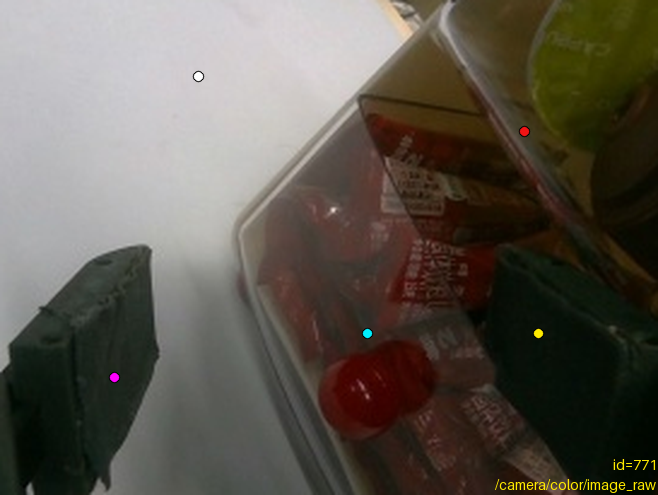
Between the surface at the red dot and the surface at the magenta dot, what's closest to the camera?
The surface at the magenta dot.
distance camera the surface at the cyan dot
0.129 metres.
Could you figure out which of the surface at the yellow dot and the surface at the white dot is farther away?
The surface at the white dot.
